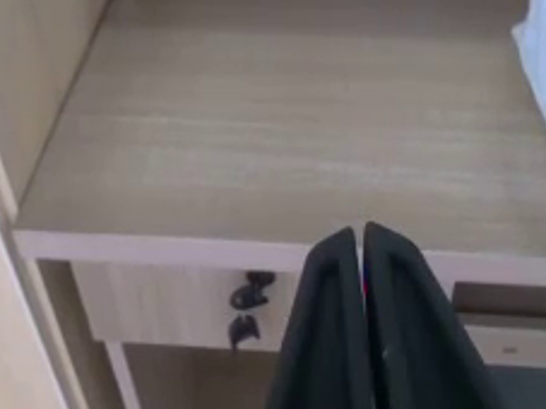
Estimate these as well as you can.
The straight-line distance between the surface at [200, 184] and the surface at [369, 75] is 19.0 cm.
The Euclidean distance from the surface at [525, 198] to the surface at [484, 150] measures 5.6 cm.
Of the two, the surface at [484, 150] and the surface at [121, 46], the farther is the surface at [121, 46].
